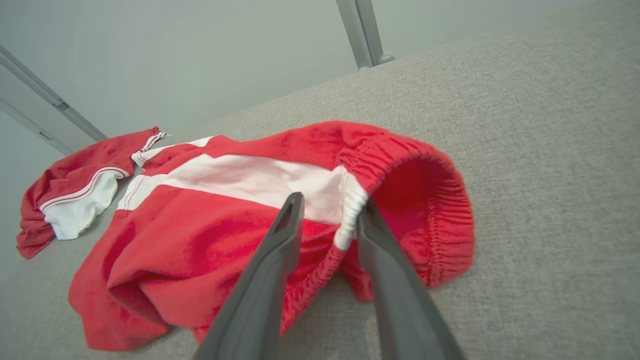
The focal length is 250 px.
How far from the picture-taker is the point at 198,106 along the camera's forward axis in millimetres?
737

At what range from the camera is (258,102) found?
70.0 centimetres

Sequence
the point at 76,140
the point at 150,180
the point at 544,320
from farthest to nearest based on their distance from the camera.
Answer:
the point at 76,140, the point at 150,180, the point at 544,320

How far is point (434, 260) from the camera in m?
0.10

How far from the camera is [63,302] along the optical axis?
0.738 ft

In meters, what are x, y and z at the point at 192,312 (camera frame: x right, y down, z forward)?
(-0.057, 0.060, 0.108)

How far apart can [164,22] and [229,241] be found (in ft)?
2.24

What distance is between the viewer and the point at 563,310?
0.291 ft

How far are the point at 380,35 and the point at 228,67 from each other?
0.39 metres

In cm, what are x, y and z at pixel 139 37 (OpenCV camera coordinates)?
(-45.7, -35.9, 59.9)

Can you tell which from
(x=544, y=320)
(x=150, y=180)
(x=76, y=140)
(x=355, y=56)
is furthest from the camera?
(x=76, y=140)

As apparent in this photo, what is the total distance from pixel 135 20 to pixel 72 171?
1.384 feet

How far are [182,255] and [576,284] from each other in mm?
169

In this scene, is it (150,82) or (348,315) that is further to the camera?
(150,82)

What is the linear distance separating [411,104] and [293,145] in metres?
0.13

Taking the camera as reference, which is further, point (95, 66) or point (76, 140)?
point (76, 140)

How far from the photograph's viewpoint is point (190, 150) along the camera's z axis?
0.685 feet

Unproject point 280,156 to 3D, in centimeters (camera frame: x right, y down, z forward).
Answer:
(-2.1, -1.2, 12.7)

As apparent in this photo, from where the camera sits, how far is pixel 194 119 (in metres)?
0.77

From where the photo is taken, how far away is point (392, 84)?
0.24 meters

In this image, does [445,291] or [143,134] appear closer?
[445,291]

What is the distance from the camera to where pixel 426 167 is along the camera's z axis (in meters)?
0.09

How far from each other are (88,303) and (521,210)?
257 mm
